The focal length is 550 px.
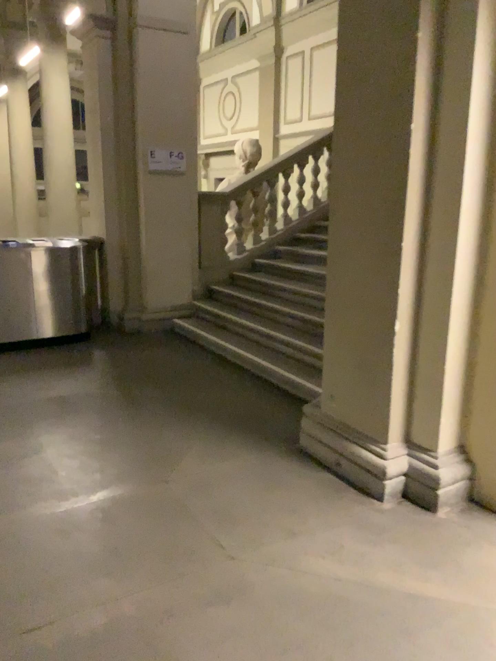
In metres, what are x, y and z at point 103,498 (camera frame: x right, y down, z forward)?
(-0.71, 0.86, 2.72)

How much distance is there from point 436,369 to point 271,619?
1.39 meters

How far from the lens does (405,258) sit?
8.57ft

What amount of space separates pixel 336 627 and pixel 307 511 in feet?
2.40

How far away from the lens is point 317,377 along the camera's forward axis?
13.9ft

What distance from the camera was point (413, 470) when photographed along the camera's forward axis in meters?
2.71

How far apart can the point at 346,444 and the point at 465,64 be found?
1.89 metres

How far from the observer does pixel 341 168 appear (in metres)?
2.84

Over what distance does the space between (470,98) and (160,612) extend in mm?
2403

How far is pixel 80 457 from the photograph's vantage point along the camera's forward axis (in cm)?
316

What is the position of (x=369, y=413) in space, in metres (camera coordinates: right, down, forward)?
(0.64, 0.47, 2.90)

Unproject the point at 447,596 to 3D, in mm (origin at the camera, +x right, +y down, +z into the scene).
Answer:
(755, 1033, 2086)

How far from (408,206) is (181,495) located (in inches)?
70.1

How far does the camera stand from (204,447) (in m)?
3.31

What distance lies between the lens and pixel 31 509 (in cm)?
263

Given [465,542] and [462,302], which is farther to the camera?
[462,302]

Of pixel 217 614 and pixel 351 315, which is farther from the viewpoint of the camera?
pixel 351 315

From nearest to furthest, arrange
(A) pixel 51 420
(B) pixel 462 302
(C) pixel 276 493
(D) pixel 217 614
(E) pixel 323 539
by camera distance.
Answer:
(D) pixel 217 614 < (E) pixel 323 539 < (B) pixel 462 302 < (C) pixel 276 493 < (A) pixel 51 420

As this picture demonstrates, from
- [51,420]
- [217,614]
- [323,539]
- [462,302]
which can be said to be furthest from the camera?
[51,420]

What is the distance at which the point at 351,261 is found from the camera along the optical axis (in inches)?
114

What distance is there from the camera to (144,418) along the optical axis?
3.72 m

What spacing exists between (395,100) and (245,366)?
263cm

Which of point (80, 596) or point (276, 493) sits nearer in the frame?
point (80, 596)
